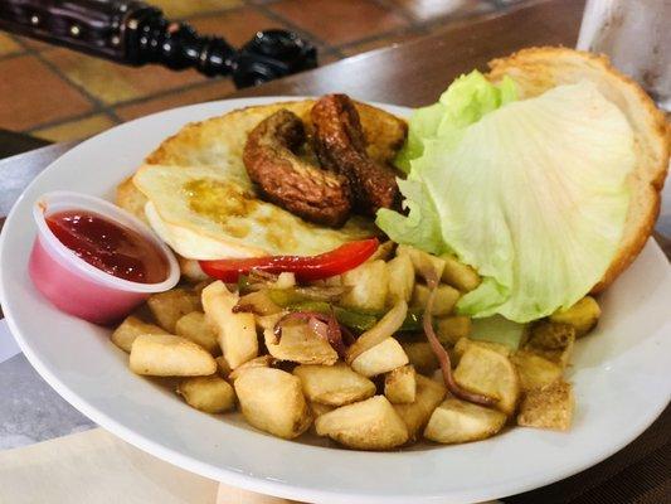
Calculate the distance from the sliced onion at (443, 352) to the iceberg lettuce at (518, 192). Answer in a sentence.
The actual distance between the sliced onion at (443, 352) and the iceberg lettuce at (518, 192) is close to 10 cm.
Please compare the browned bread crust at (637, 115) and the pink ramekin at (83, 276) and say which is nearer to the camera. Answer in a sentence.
The nearer to the camera, of the browned bread crust at (637, 115) and the pink ramekin at (83, 276), is the pink ramekin.
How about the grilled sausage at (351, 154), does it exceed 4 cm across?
no
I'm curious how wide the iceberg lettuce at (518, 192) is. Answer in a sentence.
To fit around the iceberg lettuce at (518, 192), the fingers should spread 12 cm.
